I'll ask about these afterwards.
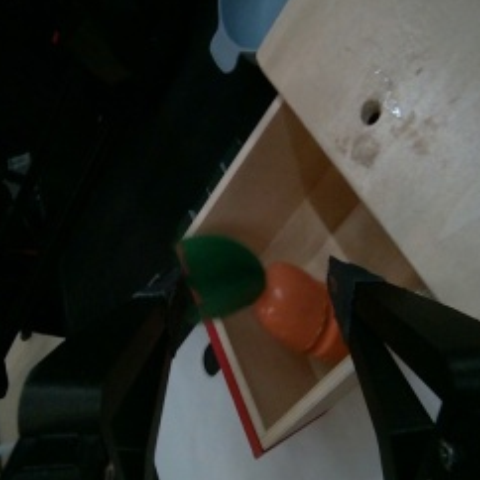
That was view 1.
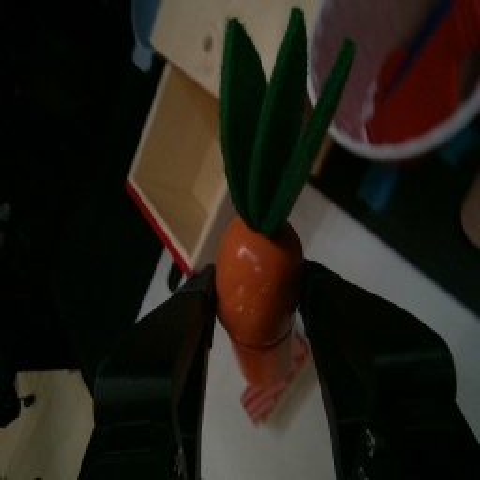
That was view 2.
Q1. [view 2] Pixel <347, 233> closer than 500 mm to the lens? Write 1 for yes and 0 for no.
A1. 1

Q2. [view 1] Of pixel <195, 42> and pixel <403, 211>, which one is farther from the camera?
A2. I'd go with pixel <195, 42>.

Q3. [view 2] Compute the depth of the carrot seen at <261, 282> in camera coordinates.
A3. Looks like 107 mm.

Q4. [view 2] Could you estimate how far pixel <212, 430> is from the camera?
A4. 367 mm or so.

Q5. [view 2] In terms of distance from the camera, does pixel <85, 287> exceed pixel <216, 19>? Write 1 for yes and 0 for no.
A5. 1

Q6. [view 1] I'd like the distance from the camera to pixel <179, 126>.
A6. Approximately 459 mm.

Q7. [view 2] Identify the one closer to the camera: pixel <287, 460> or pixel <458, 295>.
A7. Pixel <458, 295> is nearer.

